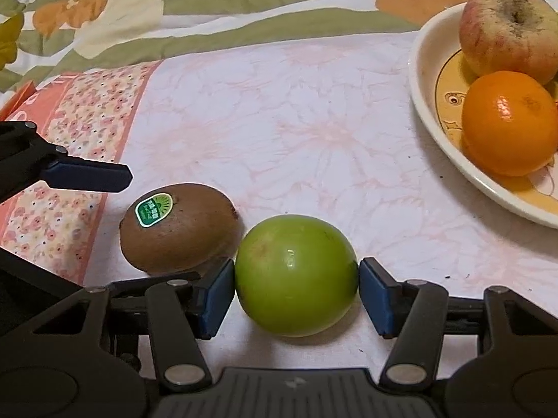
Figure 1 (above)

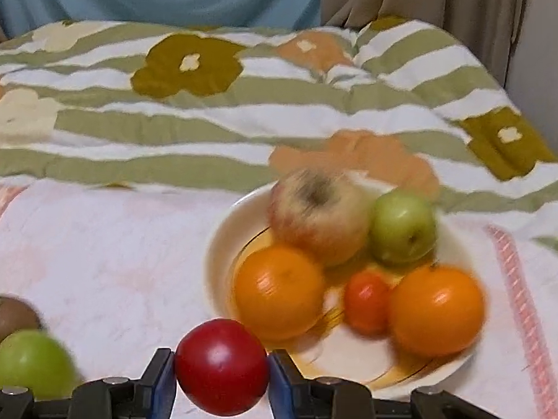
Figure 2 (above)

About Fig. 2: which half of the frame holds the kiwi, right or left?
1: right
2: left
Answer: 2: left
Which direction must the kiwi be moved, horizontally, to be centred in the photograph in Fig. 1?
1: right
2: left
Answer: 1: right
